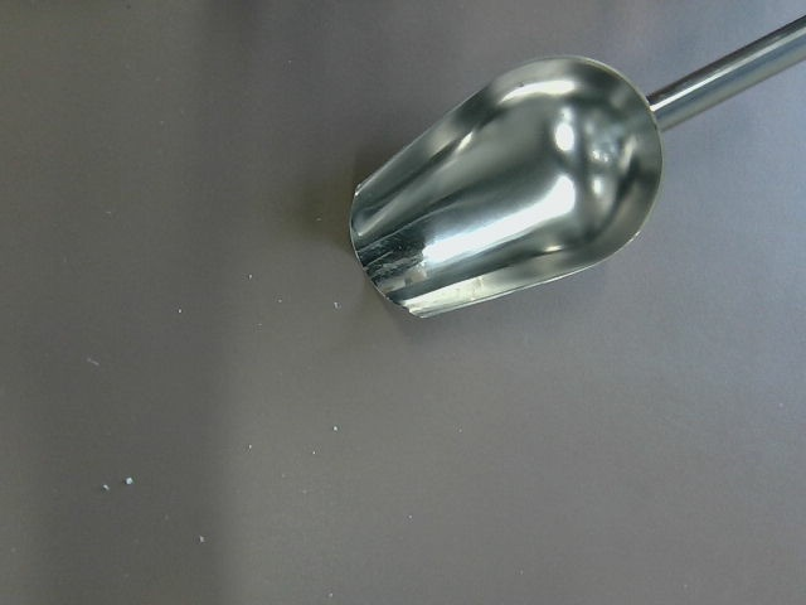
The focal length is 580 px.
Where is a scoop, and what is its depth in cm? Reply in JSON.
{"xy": [518, 183], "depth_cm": 27.4}
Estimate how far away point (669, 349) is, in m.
0.32
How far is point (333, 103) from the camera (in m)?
0.29
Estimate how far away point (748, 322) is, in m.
0.32
